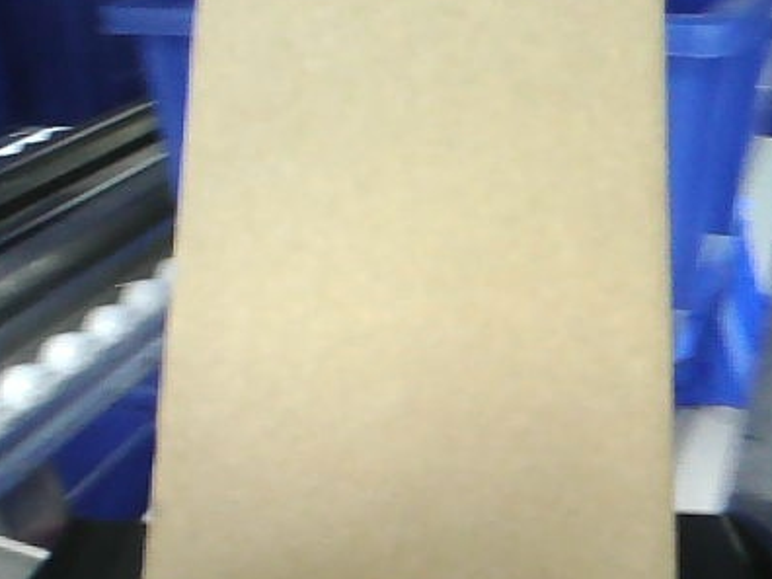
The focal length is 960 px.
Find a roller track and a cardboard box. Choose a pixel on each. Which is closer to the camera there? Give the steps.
Roller track: pixel (8, 388), depth: about 52.5 cm
Cardboard box: pixel (414, 273), depth: about 8.8 cm
Compare the depths: 8.8 < 52.5
Answer: cardboard box
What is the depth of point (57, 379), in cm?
53.3
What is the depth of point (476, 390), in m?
0.086
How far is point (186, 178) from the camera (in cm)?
9.2
